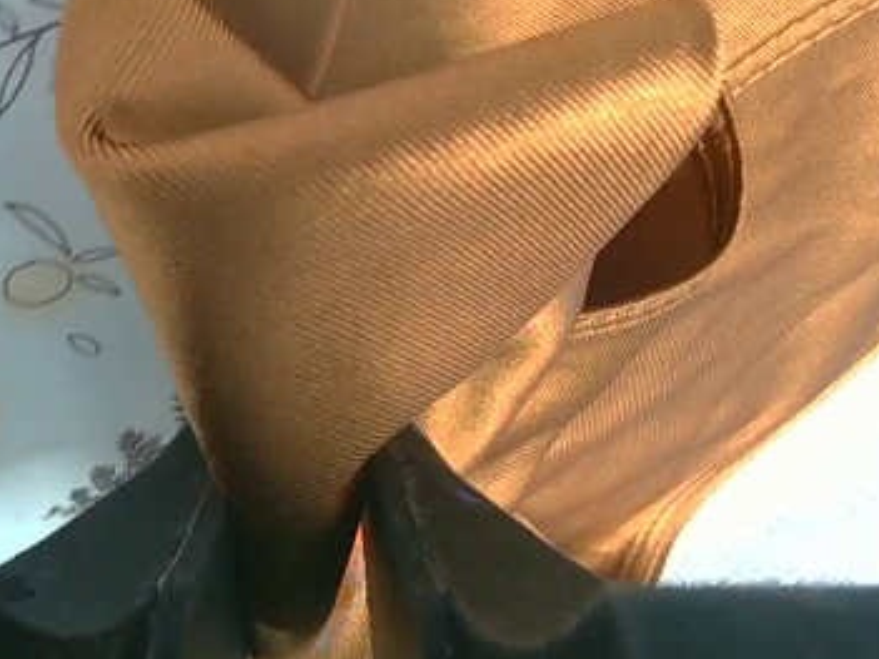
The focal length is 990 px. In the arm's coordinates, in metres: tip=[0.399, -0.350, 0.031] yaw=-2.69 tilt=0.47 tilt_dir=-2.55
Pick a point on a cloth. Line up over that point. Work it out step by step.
Cloth: at (632, 36)
Going straight down, the gripper lands at: (276, 357)
Offset right in the image ≈ 0.040 m
Offset up in the image ≈ 0.056 m
Image right, in the arm's axes = (cos(yaw), sin(yaw)) = (cos(-2.69), sin(-2.69)) = (-0.900, -0.436)
Image up, in the arm's axes = (-sin(yaw), cos(yaw)) = (0.436, -0.900)
Move = offset right × image right + offset up × image up = 0.040 × (-0.900, -0.436) + 0.056 × (0.436, -0.900) = (-0.012, -0.068) m
Goal = tip + move = (0.399, -0.350) + (-0.012, -0.068) = (0.387, -0.418) m
Length of the move = √((-0.012)² + (-0.068)²) = 0.069 m
Lined up already (within 0.02 m)? 0.069 ≥ 0.02, so no
